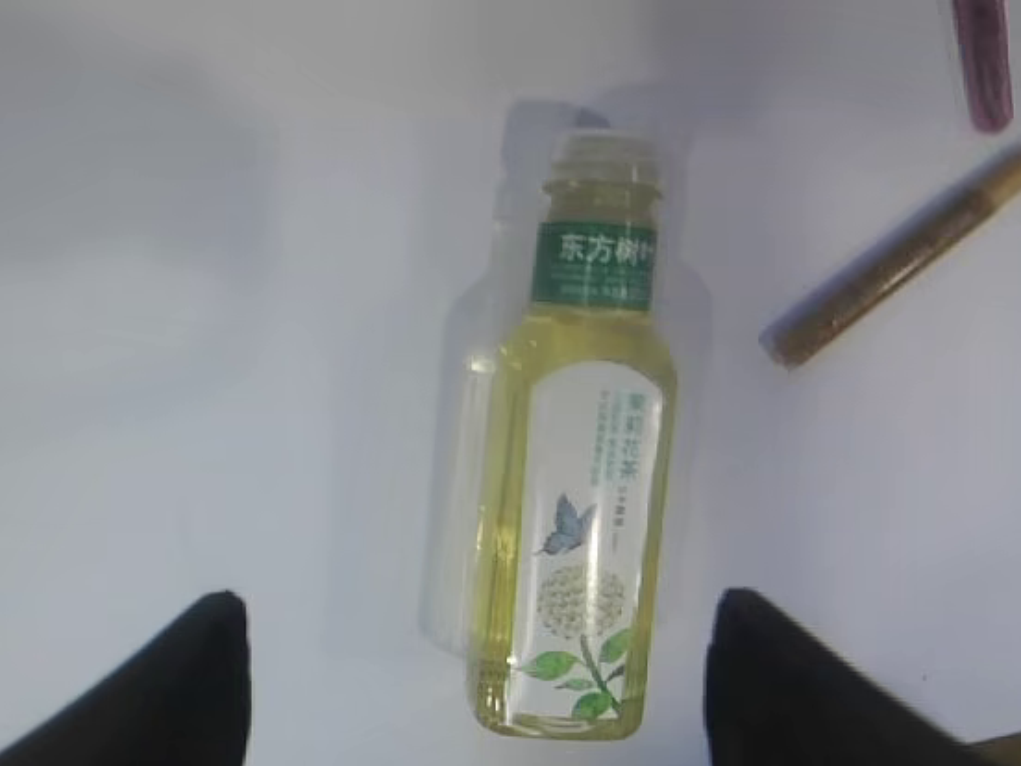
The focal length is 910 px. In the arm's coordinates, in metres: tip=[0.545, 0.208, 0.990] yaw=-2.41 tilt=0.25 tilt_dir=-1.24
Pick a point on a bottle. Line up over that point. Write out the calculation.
Bottle: at (583, 481)
Going straight down, the gripper lands at: (411, 418)
Error right in the picture ≈ 0.052 m
Error up in the picture ≈ -0.012 m
Picture right, in the arm's axes = (cos(yaw), sin(yaw)) = (cos(-2.41), sin(-2.41)) = (-0.744, -0.668)
Picture up, in the arm's axes = (-sin(yaw), cos(yaw)) = (0.668, -0.744)
Move = error right * picture right + error up * picture up = 0.052 * (-0.744, -0.668) + (-0.012) * (0.668, -0.744) = (-0.047, -0.026) m
Target = tip + move = (0.545, 0.208) + (-0.047, -0.026) = (0.498, 0.182) m
Length of the move = sqrt((-0.047)^2 + (-0.026)^2) = 0.054 m
Lined up before moving (within 0.02 m)? 0.054 >= 0.02, so no
